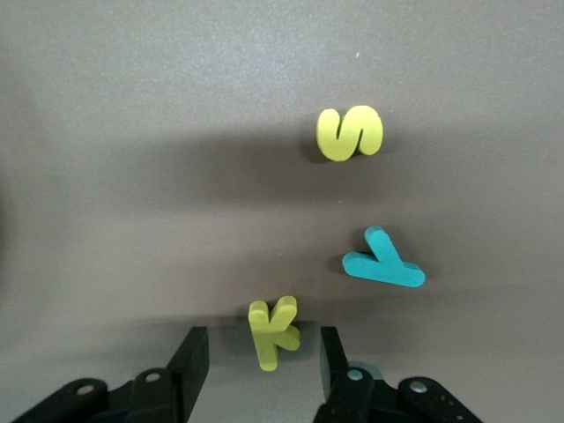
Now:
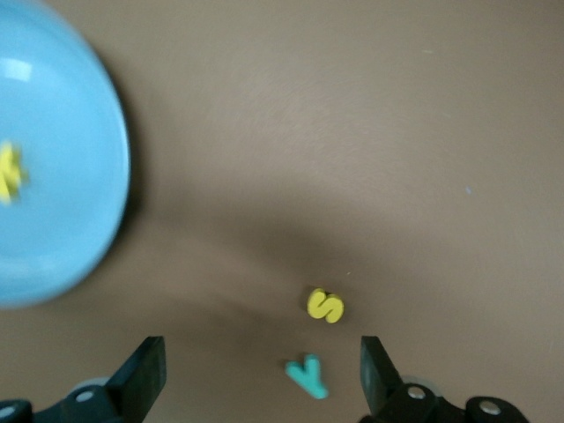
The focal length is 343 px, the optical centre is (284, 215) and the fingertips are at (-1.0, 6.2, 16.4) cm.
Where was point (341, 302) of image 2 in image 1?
[372, 109]
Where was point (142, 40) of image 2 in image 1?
out of view
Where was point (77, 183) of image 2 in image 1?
out of view
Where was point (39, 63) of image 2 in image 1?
out of view
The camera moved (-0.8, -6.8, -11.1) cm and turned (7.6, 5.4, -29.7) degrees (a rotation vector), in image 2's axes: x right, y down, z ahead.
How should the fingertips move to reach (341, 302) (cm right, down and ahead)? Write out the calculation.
Match in image 1: (372, 109)
Lens distortion: small
Corrected for the turn = (372, 109) rotated by (-7.6, -5.4, 29.7) degrees = (366, 203)
Parallax in y = 203 - 302 = -99 px
Pixels from centre = 203 - 215 = -12 px
Depth = (focal length × move down - pixels from centre × move ahead) / parallax = (343 × (-6.8) - (-12) × (-11.1)) / (-99) = (-2332.4 - 133.2) / (-99) = -2465.6 / (-99) = 24.9 cm
Right of the camera = (x - centre x) × depth / focal length = (341 - 284) × 24.9 / 343 = 4.1 cm
Down from the camera = (y - centre y) × depth / focal length = (302 - 215) × 24.9 / 343 = 6.3 cm
From the fingertips = (right, down, depth) - fingertips = (4.1, 6.3, 24.9) - (-1.0, 6.2, 16.4) = (5.1, 0.1, 8.5) cm
Between the fingers? no
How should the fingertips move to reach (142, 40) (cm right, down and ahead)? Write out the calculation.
Match in image 1: out of view, so can't triangulate
Depth ≈ 22.6 cm
Right of the camera ≈ -9.5 cm
Down from the camera ≈ -11.6 cm
From the fingertips = (right, down, depth) - fingertips = (-9.5, -11.6, 22.6) - (-1.0, 6.2, 16.4) = (-8.5, -17.8, 6.2) cm
Between the fingers? no
